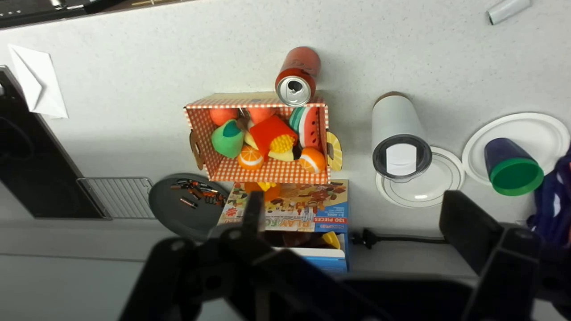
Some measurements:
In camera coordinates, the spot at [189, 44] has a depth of 638 millimetres.
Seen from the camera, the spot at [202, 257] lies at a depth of 111 millimetres.
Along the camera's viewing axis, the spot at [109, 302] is 883 millimetres out.
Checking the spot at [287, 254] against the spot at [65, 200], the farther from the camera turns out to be the spot at [65, 200].
